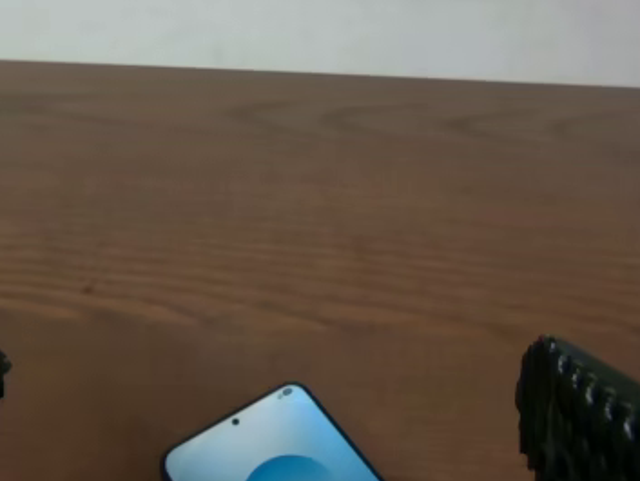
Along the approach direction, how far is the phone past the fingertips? 4.0 in forward.
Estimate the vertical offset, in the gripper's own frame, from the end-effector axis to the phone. About 5.8 in down.
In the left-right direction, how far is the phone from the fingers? Approximately 0.3 in to the right.
